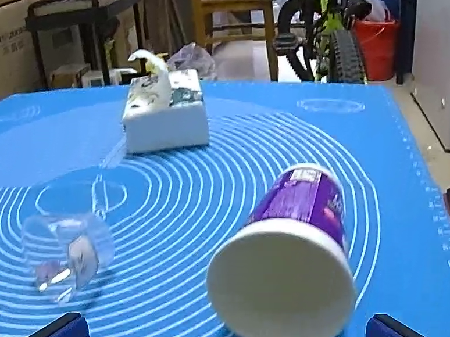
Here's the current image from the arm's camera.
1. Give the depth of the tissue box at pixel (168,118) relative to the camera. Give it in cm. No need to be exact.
46 centimetres
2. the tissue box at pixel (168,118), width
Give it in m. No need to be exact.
0.09 metres
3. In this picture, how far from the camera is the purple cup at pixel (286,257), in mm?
224 millimetres
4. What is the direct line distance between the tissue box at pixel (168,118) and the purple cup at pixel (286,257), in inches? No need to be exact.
11 inches
